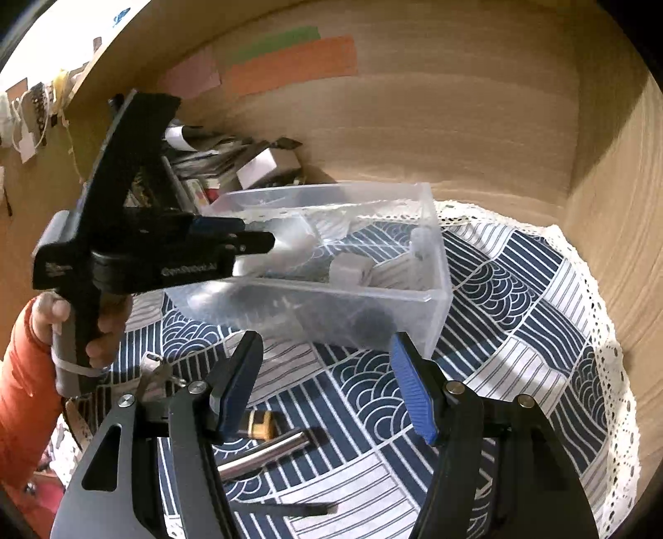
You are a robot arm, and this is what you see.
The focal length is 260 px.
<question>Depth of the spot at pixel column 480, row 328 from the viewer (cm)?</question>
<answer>19.1 centimeters</answer>
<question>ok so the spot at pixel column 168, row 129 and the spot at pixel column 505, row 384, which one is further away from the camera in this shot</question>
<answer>the spot at pixel column 168, row 129</answer>
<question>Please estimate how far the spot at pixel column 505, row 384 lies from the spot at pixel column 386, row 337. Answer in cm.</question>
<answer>10.4 centimeters</answer>
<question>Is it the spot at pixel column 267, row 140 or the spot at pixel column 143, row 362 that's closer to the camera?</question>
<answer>the spot at pixel column 143, row 362</answer>
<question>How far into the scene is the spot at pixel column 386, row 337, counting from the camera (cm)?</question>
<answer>17.7 centimeters</answer>
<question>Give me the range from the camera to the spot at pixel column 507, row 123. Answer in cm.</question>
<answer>22.5 centimeters</answer>
